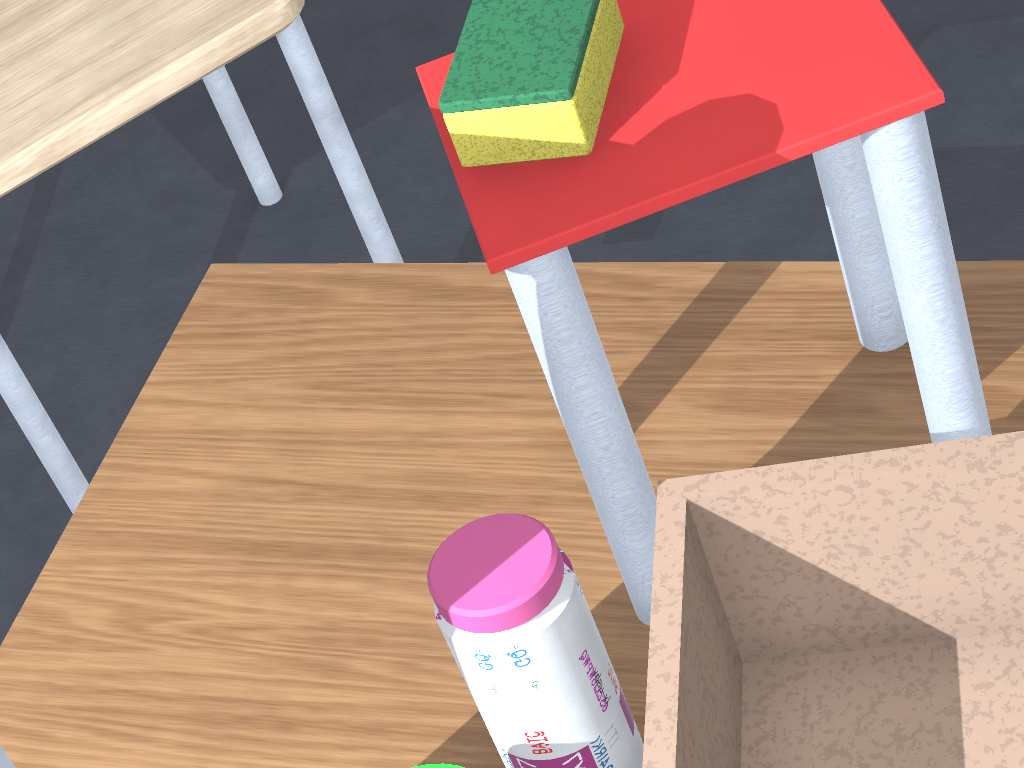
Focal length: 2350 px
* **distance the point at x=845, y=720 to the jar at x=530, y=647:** 6.8 inches
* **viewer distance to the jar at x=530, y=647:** 39.1 inches
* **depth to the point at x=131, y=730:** 47.3 inches
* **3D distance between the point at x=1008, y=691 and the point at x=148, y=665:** 17.7 inches
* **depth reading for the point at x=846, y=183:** 45.9 inches
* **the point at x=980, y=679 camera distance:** 42.1 inches
